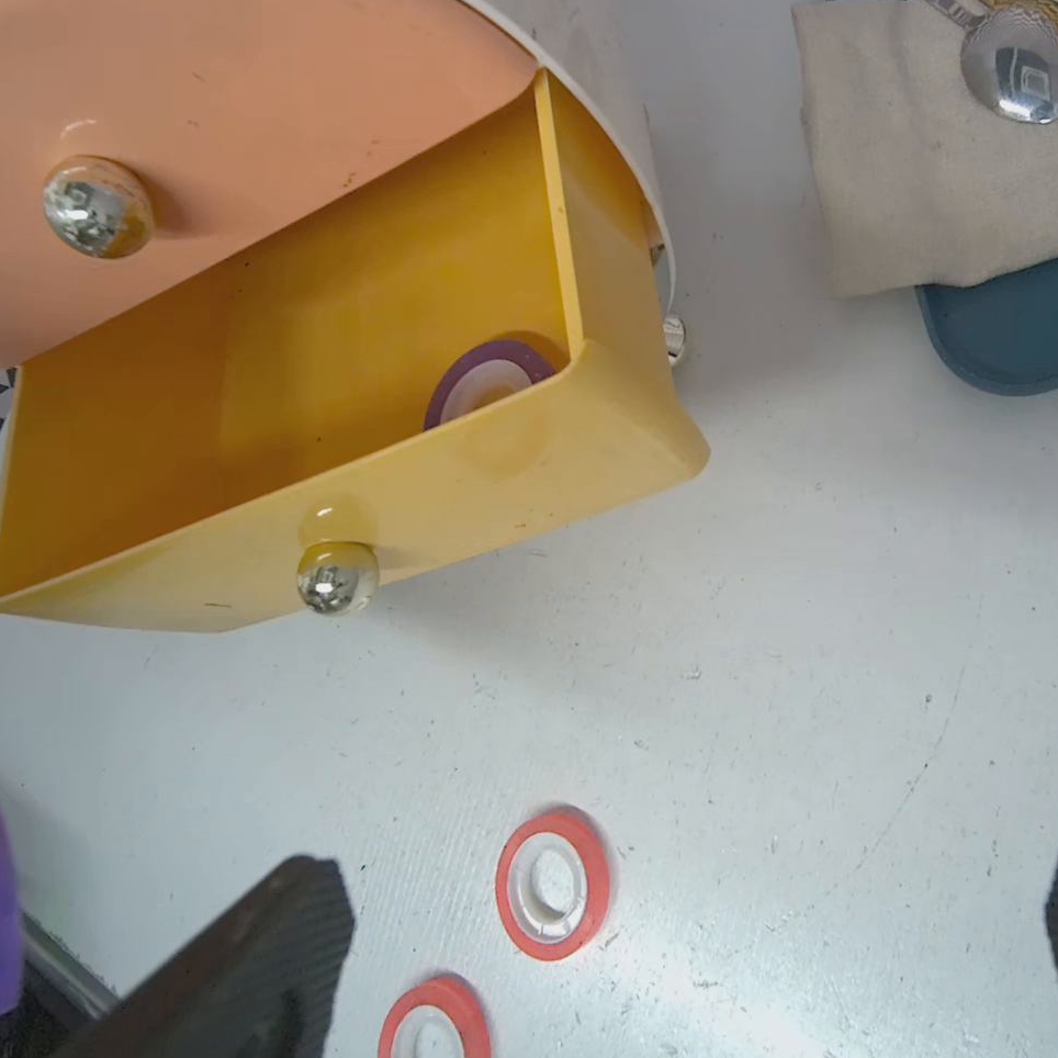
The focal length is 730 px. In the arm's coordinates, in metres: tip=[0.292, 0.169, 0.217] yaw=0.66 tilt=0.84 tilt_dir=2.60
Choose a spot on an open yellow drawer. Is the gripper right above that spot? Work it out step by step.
Open yellow drawer: at (510, 473)
Spot straight below the gripper: (860, 763)
Error right in the image ≈ -0.069 m
Error up in the image ≈ 0.074 m
Image right, in the arm's axes = (cos(yaw), sin(yaw)) = (cos(0.66), sin(0.66)) = (0.790, 0.613)
Image up, in the arm's axes = (-sin(yaw), cos(yaw)) = (-0.613, 0.790)
Move = error right × image right + error up × image up = -0.069 × (0.790, 0.613) + 0.074 × (-0.613, 0.790) = (-0.100, 0.016) m
Target = tip + move = (0.292, 0.169) + (-0.100, 0.016) = (0.192, 0.185) m
Distance to move = √((-0.100)² + 0.016²) = 0.101 m
Lined up (within 0.02 m)? 0.101 ≥ 0.02, so no
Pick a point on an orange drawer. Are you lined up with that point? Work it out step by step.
Orange drawer: at (115, 71)
Spot straight below the gripper: (860, 763)
Error right in the image ≈ -0.127 m
Error up in the image ≈ 0.147 m
Image right, in the arm's axes = (cos(yaw), sin(yaw)) = (cos(0.66), sin(0.66)) = (0.790, 0.613)
Image up, in the arm's axes = (-sin(yaw), cos(yaw)) = (-0.613, 0.790)
Move = error right × image right + error up × image up = -0.127 × (0.790, 0.613) + 0.147 × (-0.613, 0.790) = (-0.190, 0.038) m
Target = tip + move = (0.292, 0.169) + (-0.190, 0.038) = (0.102, 0.207) m
Distance to move = √((-0.190)² + 0.038²) = 0.194 m
Lined up (within 0.02 m)? 0.194 ≥ 0.02, so no
